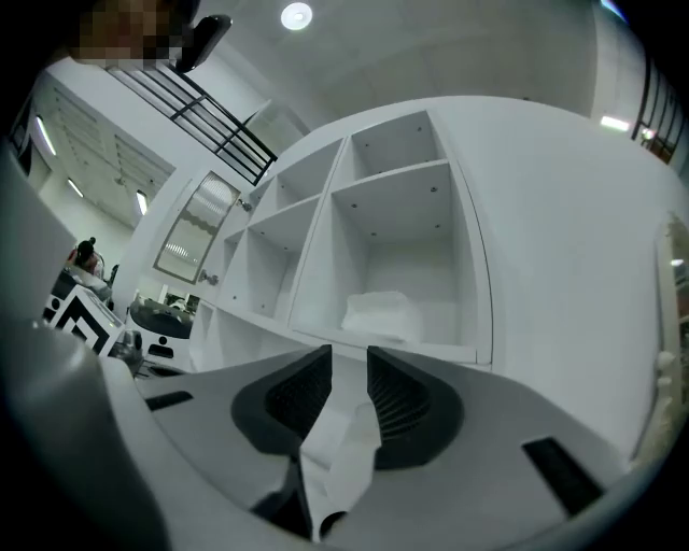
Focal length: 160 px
Query: Roughly how far is the spot at pixel (237, 226) from the spot at pixel (446, 150) in the actual scene (m)? Leave out the unit.
Result: 0.992
Query: I want to know how far the spot at pixel (387, 213) is from the camera. (in m) Leave out the unit.
Result: 0.403
Query: I'd like the distance from the camera to the spot at pixel (237, 226). (in m) Leave out the unit.
Result: 0.809
Query: How far does the spot at pixel (387, 213) sit from the spot at pixel (480, 154) (m)? Leave out the unit.
Result: 0.538
Query: How far away from the viewer does the spot at pixel (480, 154) sit (m)? Leave out the unit.
Result: 0.453
Query: Give an estimate of the distance between the spot at pixel (356, 324) and the spot at pixel (327, 231). (in m) Leave out the unit.
Result: 0.217
Query: When you look at this picture and think about how far things are from the camera, which would you say is nearer, the spot at pixel (278, 295) or the spot at pixel (327, 231)?
Result: spot at pixel (327, 231)
